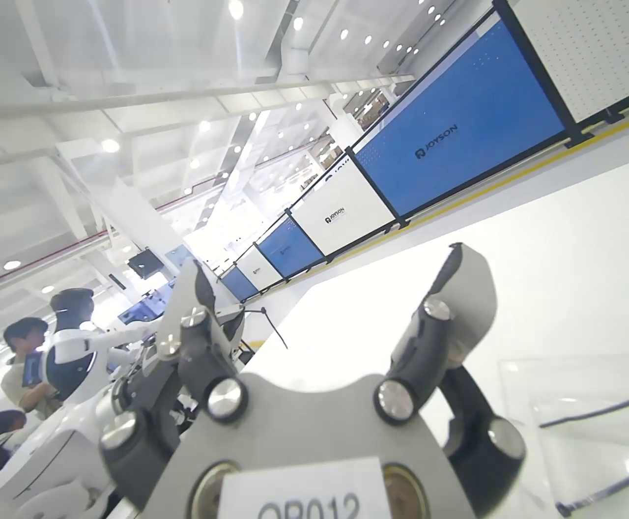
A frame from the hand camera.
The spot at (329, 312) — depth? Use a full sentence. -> Relative to the camera, the spot at (329, 312) sits at a depth of 0.6m.
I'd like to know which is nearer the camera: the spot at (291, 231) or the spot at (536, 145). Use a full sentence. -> In this photo, of the spot at (291, 231) and the spot at (536, 145), the one closer to the camera is the spot at (536, 145).
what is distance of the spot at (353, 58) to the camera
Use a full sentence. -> The camera is separated from the spot at (353, 58) by 4.8m.
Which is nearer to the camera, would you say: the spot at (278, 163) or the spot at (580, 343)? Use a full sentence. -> In the depth comparison of the spot at (278, 163) and the spot at (580, 343), the closer one is the spot at (580, 343).
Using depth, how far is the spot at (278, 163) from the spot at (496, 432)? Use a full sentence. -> The estimated distance from the spot at (496, 432) to the spot at (278, 163) is 5.9m.
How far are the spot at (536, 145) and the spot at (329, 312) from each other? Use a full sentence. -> The vector from the spot at (536, 145) to the spot at (329, 312) has a length of 1.7m.
